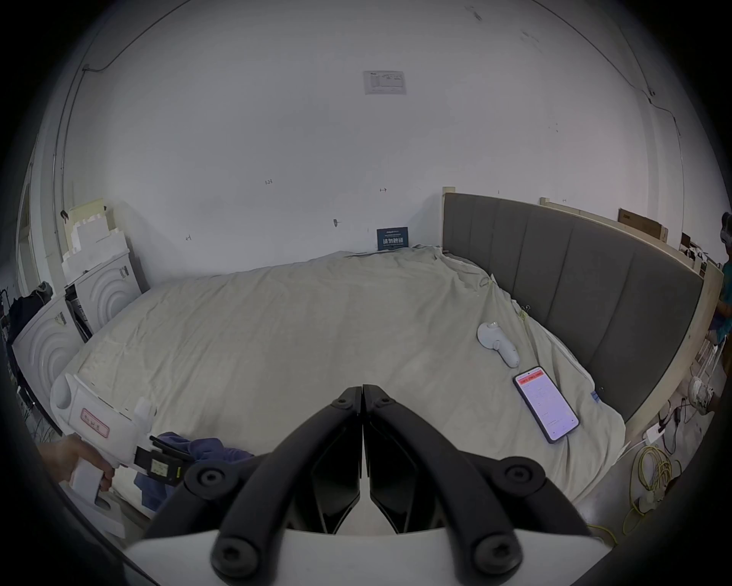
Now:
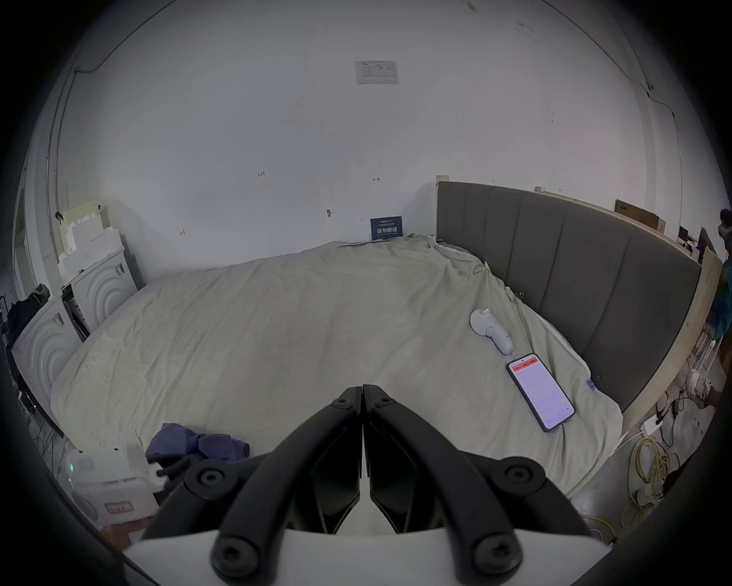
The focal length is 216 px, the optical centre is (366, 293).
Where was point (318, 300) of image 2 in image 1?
[326, 310]
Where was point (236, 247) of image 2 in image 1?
[242, 254]
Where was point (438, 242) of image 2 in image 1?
[444, 253]
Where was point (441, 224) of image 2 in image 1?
[447, 235]
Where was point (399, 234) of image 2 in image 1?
[405, 244]
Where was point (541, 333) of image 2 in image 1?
[546, 346]
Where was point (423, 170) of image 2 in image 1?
[430, 181]
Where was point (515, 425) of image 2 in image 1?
[521, 437]
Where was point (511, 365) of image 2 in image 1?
[518, 378]
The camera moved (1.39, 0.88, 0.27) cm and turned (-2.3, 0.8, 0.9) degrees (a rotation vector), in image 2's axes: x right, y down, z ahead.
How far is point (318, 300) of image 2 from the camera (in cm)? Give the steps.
Match in image 1: (326, 310)
Lens distortion: small
With the camera's turn undone = (326, 310) rotated by (2.3, -0.8, -0.9) degrees = (323, 302)
Parallax in x = 323 - 318 = 5 px, too small to triangulate
Depth ≈ 63.0 cm
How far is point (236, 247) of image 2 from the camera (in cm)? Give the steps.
Match in image 1: (242, 254)
Lens distortion: too large to triangulate
Depth ≈ 112.9 cm
